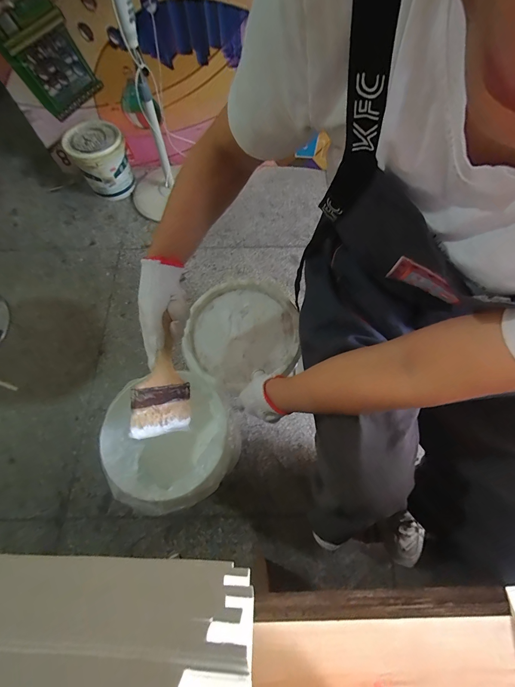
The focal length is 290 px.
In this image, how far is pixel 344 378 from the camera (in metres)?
0.337

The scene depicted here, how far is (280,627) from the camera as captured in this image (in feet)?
0.589

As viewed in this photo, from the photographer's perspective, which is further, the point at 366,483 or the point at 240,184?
the point at 240,184

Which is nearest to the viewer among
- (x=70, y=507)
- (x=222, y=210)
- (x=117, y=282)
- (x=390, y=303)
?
(x=390, y=303)

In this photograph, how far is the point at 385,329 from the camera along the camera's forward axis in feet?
1.294

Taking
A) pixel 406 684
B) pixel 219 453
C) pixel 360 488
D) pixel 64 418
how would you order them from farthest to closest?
1. pixel 64 418
2. pixel 219 453
3. pixel 360 488
4. pixel 406 684

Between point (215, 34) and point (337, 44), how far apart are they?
1250 millimetres

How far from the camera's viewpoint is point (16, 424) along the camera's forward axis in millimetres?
1027

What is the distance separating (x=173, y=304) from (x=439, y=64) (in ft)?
1.301

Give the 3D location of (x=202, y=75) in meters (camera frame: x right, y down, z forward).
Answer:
(-0.218, -1.056, 1.163)

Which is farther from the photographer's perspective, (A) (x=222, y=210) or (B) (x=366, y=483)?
(A) (x=222, y=210)

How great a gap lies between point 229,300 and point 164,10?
3.470 feet

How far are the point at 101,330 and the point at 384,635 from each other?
4.043ft

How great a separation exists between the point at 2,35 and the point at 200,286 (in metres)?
1.092

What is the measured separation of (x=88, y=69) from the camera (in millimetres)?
1157

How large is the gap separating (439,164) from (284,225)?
126.8 centimetres

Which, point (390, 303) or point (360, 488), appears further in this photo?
point (390, 303)

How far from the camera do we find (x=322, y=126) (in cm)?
23.4

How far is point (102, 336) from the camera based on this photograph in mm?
1162

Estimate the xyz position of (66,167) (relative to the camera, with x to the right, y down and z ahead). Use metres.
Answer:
(-0.951, -0.874, 1.468)

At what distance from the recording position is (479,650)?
0.571 ft

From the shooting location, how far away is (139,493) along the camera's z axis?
53.6cm

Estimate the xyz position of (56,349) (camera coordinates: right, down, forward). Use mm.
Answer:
(-777, 24, 1142)
